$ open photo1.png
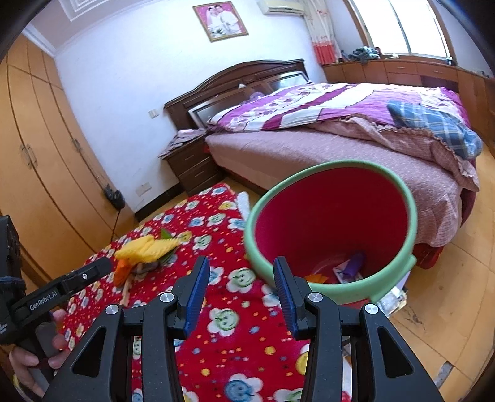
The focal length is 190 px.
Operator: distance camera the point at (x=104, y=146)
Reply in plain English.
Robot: Roughly 1.53 m.
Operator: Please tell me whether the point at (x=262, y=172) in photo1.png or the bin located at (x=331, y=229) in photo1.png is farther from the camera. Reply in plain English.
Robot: The point at (x=262, y=172) in photo1.png, by depth.
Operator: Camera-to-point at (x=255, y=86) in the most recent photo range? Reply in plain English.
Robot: Somewhere near 1.97 m.
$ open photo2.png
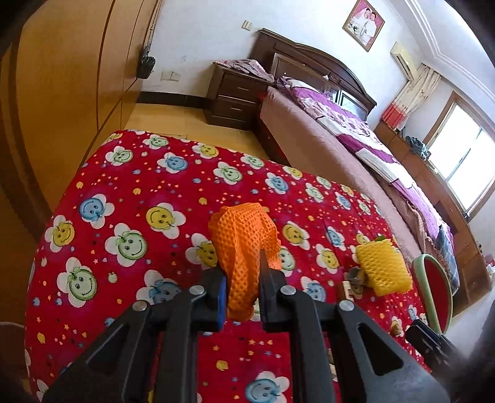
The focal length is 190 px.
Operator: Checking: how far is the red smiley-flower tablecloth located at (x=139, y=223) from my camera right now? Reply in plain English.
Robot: Depth: 0.16 m.
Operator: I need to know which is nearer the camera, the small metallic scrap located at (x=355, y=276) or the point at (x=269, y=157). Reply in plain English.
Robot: Closer: the small metallic scrap located at (x=355, y=276)
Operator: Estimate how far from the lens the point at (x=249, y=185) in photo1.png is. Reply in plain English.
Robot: Looks like 1.46 m.
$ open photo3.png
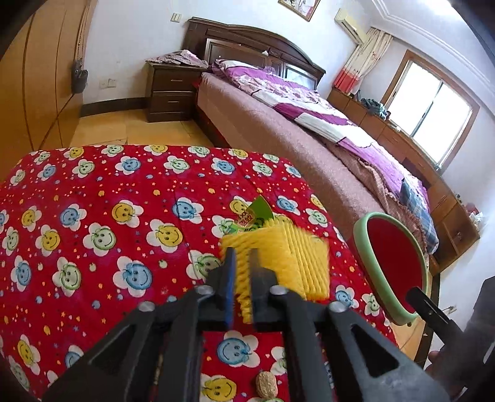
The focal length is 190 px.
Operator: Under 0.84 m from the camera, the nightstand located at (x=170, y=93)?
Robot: Nope
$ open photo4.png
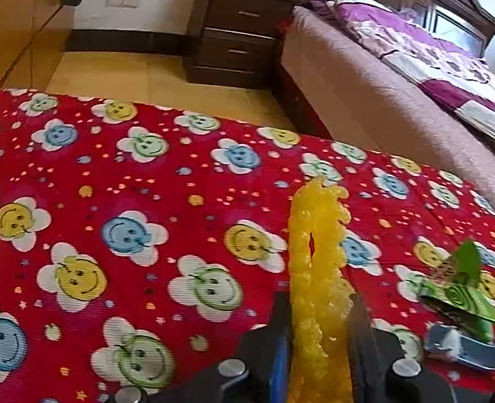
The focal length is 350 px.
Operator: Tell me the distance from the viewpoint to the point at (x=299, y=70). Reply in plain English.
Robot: I'd estimate 1.40 m.
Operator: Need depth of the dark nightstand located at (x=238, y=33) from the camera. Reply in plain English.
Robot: 1.47 m.
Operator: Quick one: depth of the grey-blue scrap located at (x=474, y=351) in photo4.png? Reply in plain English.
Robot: The camera is 0.17 m from the grey-blue scrap located at (x=474, y=351) in photo4.png.
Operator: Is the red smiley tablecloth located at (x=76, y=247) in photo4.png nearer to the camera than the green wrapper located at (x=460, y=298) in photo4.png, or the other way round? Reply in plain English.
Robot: The closer one is the red smiley tablecloth.
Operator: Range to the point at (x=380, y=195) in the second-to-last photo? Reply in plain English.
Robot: I'd estimate 0.65 m.
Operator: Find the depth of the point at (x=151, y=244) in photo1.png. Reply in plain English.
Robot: 0.31 m from the camera.
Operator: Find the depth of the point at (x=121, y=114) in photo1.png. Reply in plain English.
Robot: 1.50 m, roughly.
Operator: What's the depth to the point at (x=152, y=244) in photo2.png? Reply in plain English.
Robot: That's 0.15 m.
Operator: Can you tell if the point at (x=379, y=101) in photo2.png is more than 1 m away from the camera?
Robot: Yep
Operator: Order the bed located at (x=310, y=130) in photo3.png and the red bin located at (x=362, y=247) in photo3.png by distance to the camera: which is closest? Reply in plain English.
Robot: The red bin sits closer.
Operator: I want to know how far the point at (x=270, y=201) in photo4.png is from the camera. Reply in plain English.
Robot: It's 0.24 m away.
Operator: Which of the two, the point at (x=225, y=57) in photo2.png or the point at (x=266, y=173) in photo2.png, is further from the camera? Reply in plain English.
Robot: The point at (x=225, y=57) in photo2.png is further away.
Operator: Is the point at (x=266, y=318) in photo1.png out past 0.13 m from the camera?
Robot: Yep
